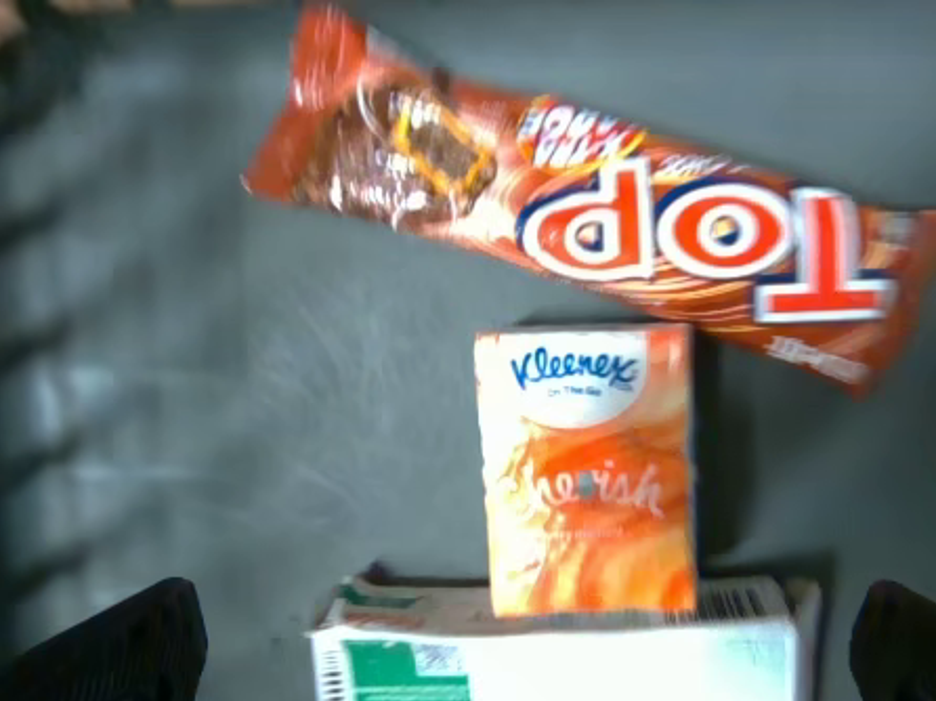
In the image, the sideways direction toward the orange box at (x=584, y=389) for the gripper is right.
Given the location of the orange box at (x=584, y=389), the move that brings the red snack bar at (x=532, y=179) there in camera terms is 1.2 cm right, 5.2 cm down and 0.8 cm back.
